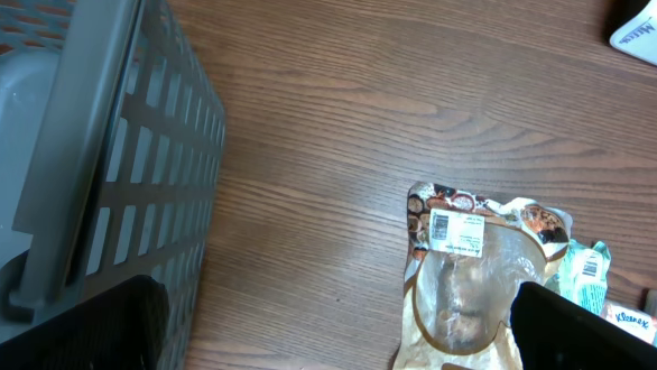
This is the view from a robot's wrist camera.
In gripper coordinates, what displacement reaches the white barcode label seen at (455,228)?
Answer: right: 11.2 cm, down: 12.7 cm, forward: 21.1 cm
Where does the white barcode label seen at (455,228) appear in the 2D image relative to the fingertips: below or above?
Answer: above
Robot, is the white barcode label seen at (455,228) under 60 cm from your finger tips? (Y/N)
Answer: Y
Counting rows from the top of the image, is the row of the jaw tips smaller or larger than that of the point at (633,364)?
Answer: smaller
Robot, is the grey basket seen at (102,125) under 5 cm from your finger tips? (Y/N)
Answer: N
